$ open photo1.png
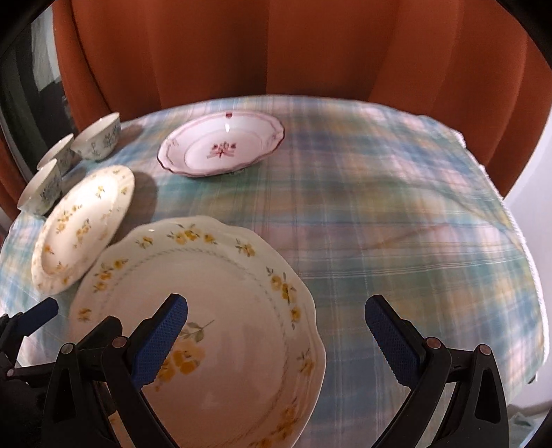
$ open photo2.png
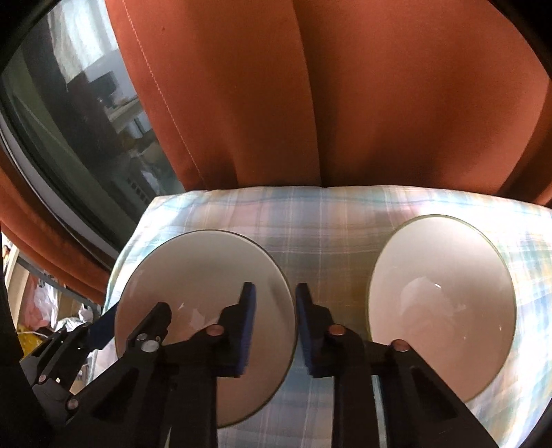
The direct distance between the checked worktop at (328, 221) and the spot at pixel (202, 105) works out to 7 inches.
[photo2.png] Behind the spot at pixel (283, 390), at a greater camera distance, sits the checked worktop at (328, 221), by 3 inches.
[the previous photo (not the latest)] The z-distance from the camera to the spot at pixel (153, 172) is 11 inches.
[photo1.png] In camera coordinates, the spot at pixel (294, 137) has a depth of 13 inches.
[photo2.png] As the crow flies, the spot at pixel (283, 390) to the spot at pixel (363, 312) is 4 inches.
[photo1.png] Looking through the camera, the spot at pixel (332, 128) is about 13 inches away.
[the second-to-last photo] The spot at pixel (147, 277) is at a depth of 6 inches.
